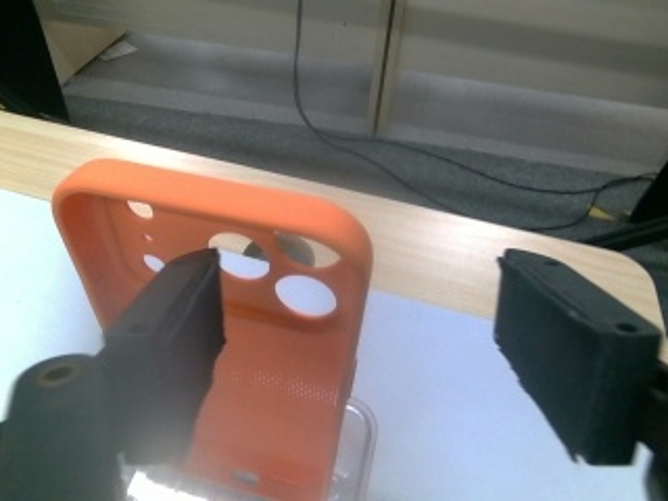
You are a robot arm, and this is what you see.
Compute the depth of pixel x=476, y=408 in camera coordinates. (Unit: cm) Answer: 22.6
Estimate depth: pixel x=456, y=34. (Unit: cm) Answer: 123.2
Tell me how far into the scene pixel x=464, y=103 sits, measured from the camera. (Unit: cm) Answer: 153.3
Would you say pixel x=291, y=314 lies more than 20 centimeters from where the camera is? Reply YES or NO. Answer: NO
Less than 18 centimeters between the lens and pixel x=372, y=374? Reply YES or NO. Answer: NO
